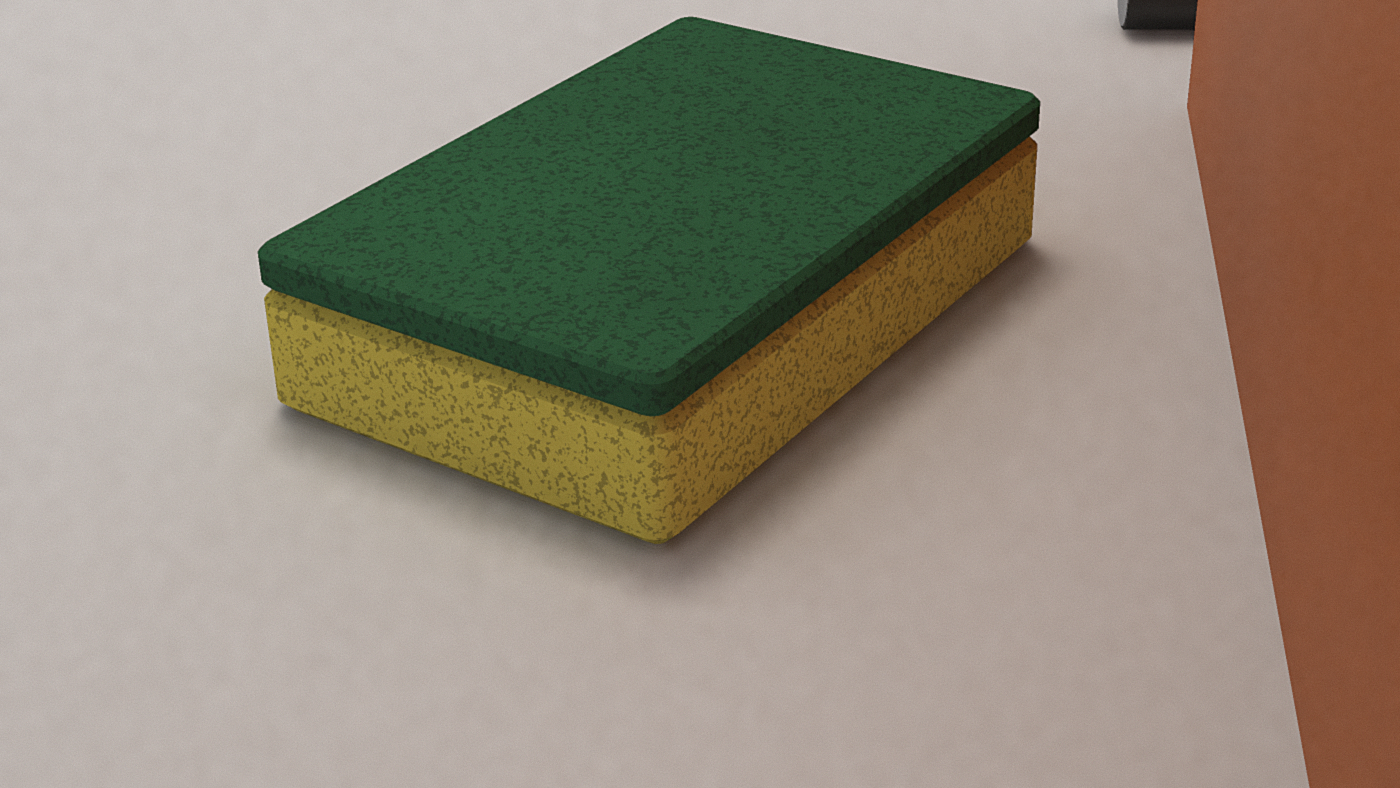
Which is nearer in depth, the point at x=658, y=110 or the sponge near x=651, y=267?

sponge near x=651, y=267

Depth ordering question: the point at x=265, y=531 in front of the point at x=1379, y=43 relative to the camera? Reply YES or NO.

NO

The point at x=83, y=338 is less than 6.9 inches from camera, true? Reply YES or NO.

NO

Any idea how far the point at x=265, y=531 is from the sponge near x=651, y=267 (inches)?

2.3

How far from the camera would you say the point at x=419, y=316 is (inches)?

10.6

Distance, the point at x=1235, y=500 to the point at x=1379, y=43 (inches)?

3.2

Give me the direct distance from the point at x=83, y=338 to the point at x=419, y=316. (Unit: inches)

2.8

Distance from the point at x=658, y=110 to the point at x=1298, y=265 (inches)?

4.2

